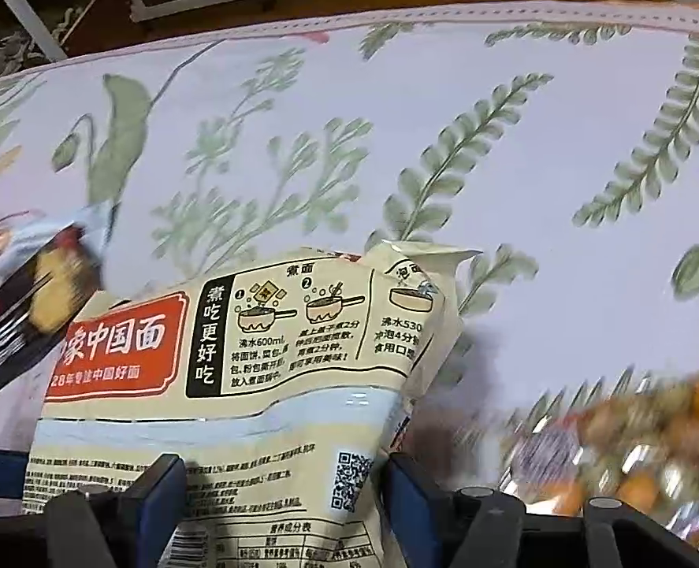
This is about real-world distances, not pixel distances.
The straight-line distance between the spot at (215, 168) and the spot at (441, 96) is 14.1 cm.
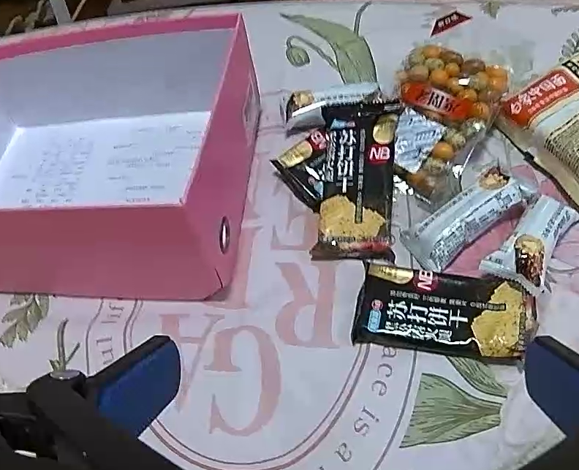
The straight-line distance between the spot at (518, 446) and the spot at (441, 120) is 25.7 cm.
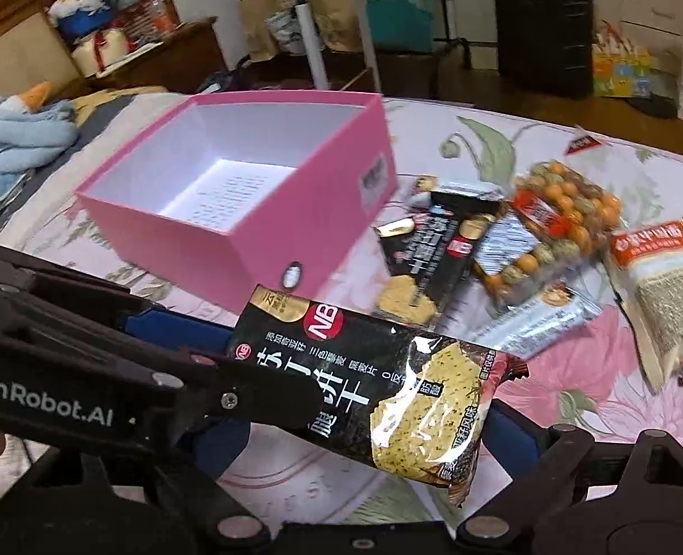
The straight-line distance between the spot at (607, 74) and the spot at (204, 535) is 178.8 cm.
